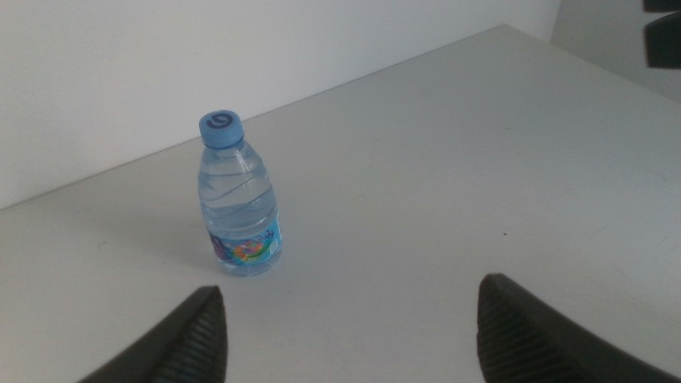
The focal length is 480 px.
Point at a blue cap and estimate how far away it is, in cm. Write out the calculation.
Pixel: (220, 128)
Endpoints: (201, 135), (241, 123)
Size in pixels = √((241 − 201)² + (135 − 123)²) = 42 px
Real size ≈ 3.1 cm
Distance = focal length × real size ÷ size in pixels = 480 × 3.1 ÷ 42 = 35.4 cm
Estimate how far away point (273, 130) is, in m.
0.639
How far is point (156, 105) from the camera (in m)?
0.575
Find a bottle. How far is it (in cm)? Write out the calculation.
Pixel: (239, 209)
Endpoints: (200, 201), (271, 184)
Size in pixels = √((271 − 200)² + (201 − 184)²) = 73 px
Real size ≈ 6.1 cm
Distance = focal length × real size ÷ size in pixels = 480 × 6.1 ÷ 73 = 40.1 cm
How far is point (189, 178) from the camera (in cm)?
57.5
